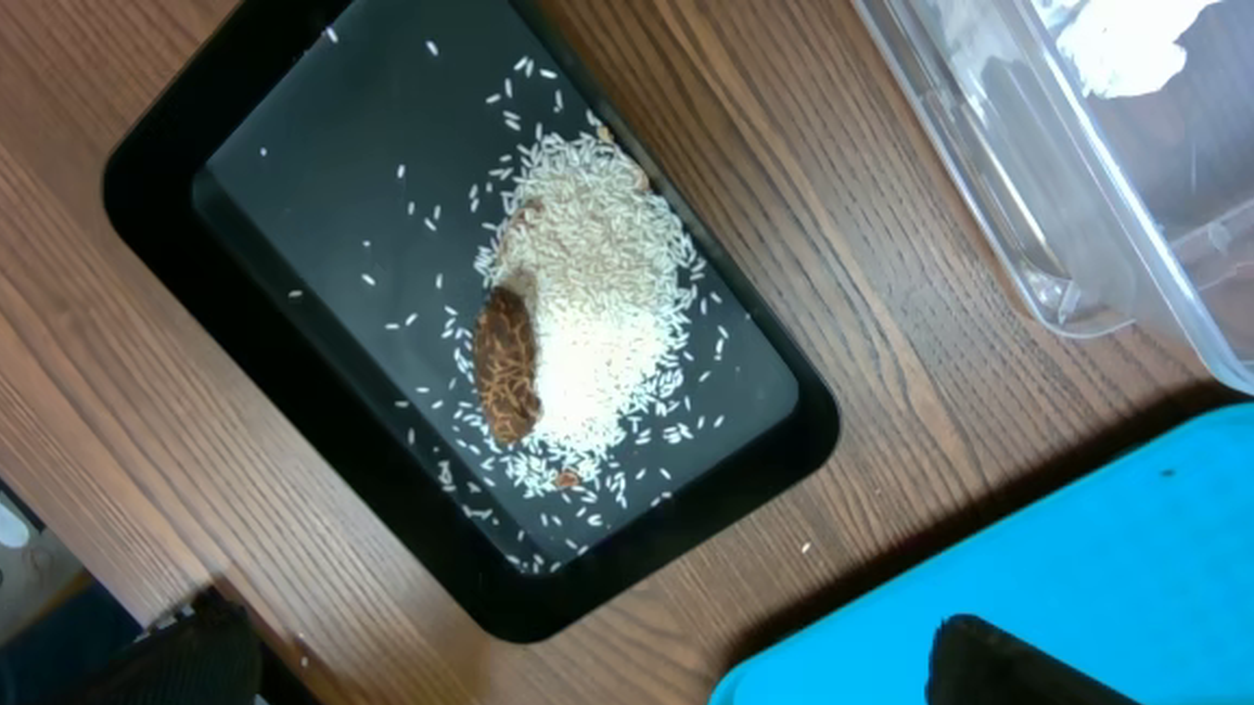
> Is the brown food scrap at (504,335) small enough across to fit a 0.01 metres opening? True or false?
False.
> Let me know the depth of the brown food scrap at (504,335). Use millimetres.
291 millimetres.
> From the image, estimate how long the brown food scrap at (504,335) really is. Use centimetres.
7 centimetres.
